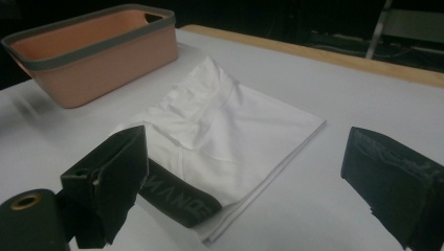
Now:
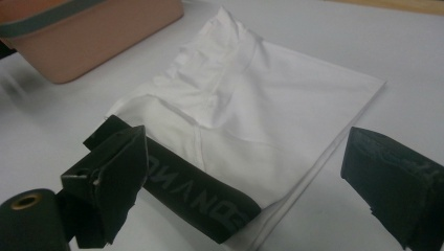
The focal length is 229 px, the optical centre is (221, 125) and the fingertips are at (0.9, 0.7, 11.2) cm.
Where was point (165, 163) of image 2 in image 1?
[154, 173]
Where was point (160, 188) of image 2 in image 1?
[149, 192]
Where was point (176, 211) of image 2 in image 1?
[159, 208]
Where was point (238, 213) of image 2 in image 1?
[204, 207]
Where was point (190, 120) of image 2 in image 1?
[175, 142]
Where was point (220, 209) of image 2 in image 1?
[192, 204]
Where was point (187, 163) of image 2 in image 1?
[171, 173]
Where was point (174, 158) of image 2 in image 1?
[161, 169]
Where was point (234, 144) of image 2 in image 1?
[207, 162]
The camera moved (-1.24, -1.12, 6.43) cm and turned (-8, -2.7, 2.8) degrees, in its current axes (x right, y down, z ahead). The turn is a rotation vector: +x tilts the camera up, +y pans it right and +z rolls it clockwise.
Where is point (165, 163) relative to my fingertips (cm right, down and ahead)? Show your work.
In image 1: (154, 173)
Lens distortion: small
Without the rotation = (154, 173) rotated by (8, 2.7, -2.8) degrees = (168, 143)
Disparity in y = 143 − 163 = -20 px
Pixels from centre = 143 − 125 = 18 px
Depth = (focal length × move down − pixels from centre × move ahead) ÷ disparity = (229 × (-1.12) − 18 × 6.43) ÷ (-20) = (-256.48 − 115.74) ÷ (-20) = -372.22 ÷ (-20) = 18.6 cm
Right of the camera = (x − centre x) × depth ÷ focal length = (165 − 221) × 18.6 ÷ 229 = -4.5 cm
Down from the camera = (y − centre y) × depth ÷ focal length = (163 − 125) × 18.6 ÷ 229 = 3.1 cm
From the fingertips = (right, down, depth) − fingertips = (-4.5, 3.1, 18.6) − (0.9, 0.7, 11.2) = (-5.4, 2.4, 7.4) cm
Is that point where the fingertips would close? no
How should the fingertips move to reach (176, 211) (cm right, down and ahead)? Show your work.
In image 1: (159, 208)
Lens distortion: small
Without the rotation = (159, 208) rotated by (8, 2.7, -2.8) degrees = (176, 175)
Disparity in y = 175 − 211 = -36 px
Pixels from centre = 175 − 125 = 50 px
Depth = (focal length × move down − pixels from centre × move ahead) ÷ disparity = (229 × (-1.12) − 50 × 6.43) ÷ (-36) = (-256.48 − 321.5) ÷ (-36) = -577.98 ÷ (-36) = 16.1 cm
Right of the camera = (x − centre x) × depth ÷ focal length = (176 − 221) × 16.1 ÷ 229 = -3.2 cm
Down from the camera = (y − centre y) × depth ÷ focal length = (211 − 125) × 16.1 ÷ 229 = 6.0 cm
From the fingertips = (right, down, depth) − fingertips = (-3.2, 6.0, 16.1) − (0.9, 0.7, 11.2) = (-4.1, 5.3, 4.9) cm
Is that point where the fingertips would close? no
